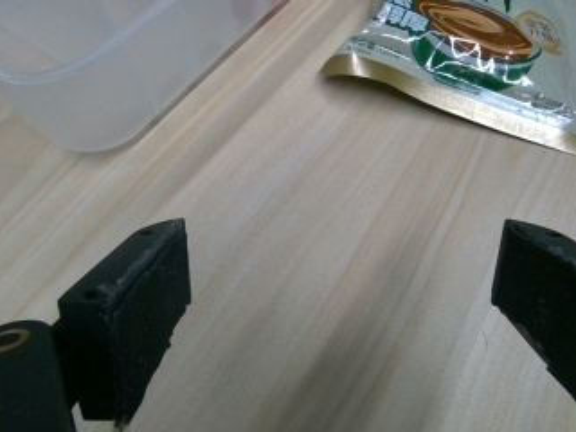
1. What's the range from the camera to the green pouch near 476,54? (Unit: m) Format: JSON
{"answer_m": 0.17}
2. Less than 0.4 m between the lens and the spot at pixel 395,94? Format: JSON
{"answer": true}
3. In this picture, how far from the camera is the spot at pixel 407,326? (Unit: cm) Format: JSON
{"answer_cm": 13}
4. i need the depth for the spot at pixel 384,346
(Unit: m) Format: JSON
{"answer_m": 0.13}
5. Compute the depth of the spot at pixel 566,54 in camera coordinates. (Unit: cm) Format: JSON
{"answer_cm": 18}
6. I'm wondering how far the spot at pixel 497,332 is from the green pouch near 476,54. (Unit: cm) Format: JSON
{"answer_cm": 12}
